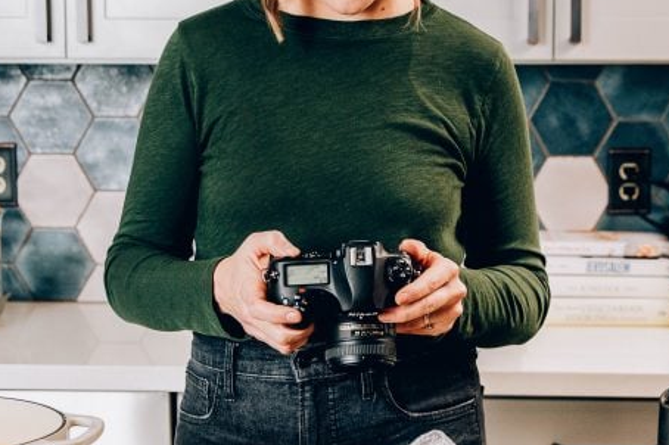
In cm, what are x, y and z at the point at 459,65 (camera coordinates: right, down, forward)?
(16, -20, 160)

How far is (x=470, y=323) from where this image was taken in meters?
1.43

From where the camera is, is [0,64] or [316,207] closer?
[316,207]

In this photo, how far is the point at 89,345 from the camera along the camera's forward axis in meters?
2.36

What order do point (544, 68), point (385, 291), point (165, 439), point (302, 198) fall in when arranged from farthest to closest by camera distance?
point (544, 68) > point (165, 439) > point (302, 198) > point (385, 291)

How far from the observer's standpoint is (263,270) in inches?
50.0

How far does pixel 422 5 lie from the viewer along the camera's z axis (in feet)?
5.40

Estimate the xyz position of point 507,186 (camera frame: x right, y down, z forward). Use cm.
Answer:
(22, -5, 161)

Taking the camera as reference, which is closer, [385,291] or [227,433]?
[385,291]

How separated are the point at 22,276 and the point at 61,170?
9.9 inches

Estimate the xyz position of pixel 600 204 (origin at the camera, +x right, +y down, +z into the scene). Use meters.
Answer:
(0.58, -0.04, 2.75)

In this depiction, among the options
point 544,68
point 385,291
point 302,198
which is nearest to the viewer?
point 385,291

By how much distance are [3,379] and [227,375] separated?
77cm

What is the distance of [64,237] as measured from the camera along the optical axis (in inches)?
111

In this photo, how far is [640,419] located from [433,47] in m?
0.89

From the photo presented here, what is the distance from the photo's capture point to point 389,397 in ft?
5.06

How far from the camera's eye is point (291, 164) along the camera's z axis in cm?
154

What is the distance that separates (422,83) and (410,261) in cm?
39

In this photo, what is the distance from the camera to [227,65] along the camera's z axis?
1.56m

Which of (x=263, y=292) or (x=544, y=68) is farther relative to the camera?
(x=544, y=68)

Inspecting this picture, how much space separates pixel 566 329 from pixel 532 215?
914 mm

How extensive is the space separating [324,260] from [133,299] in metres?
0.34

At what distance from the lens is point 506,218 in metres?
1.61
